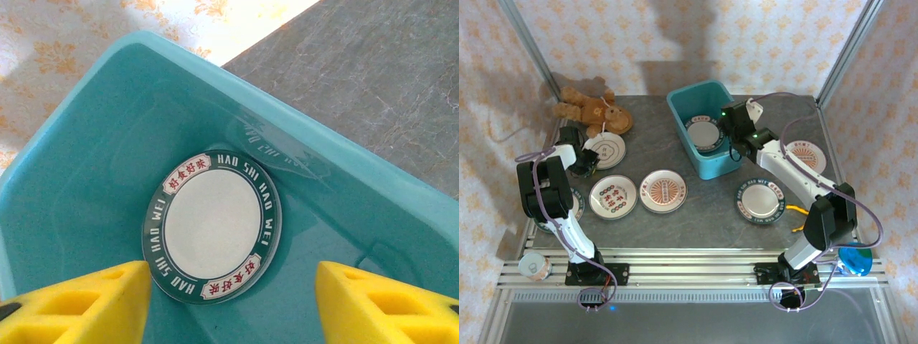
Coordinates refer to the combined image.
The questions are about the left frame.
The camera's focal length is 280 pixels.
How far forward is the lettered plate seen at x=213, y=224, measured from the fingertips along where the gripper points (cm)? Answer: 21
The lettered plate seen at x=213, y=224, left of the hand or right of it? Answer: left
